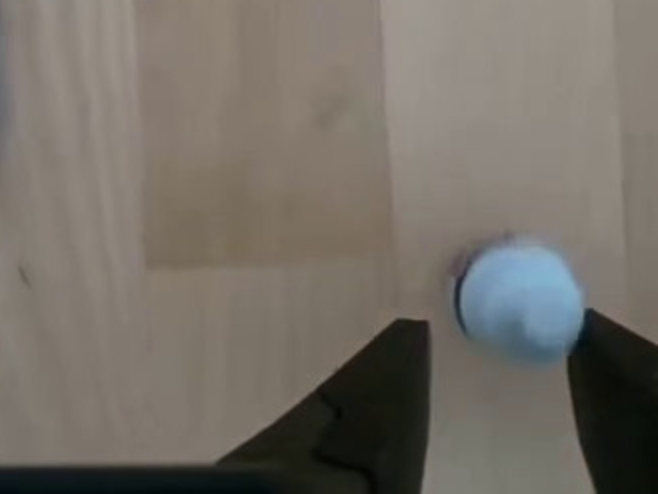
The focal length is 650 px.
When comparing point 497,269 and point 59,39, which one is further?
point 59,39

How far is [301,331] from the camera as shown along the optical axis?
0.12m

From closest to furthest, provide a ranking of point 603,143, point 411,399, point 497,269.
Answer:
point 411,399, point 497,269, point 603,143

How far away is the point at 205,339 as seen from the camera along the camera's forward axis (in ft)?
0.42

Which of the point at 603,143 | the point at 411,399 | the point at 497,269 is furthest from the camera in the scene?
the point at 603,143

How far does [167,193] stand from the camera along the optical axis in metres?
0.13

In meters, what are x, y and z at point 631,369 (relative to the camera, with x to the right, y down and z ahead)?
(0.037, 0.015, 0.075)

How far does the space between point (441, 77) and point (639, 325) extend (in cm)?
6.2

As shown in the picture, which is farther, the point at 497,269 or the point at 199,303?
the point at 199,303

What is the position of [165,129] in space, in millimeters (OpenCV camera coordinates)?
(-30, -23, 128)

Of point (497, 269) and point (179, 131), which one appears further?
point (179, 131)

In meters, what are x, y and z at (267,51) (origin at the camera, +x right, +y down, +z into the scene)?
(-0.011, -0.038, 0.126)

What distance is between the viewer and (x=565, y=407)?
0.12 m

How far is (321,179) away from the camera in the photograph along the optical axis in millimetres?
125

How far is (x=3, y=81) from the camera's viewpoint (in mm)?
132

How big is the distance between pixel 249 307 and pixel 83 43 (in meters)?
0.06

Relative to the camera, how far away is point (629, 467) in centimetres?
7.5

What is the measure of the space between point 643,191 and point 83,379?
113mm

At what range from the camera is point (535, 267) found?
0.09 m

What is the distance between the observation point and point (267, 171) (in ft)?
0.41

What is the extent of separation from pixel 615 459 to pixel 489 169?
60mm

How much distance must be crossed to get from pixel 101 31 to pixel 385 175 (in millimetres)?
61
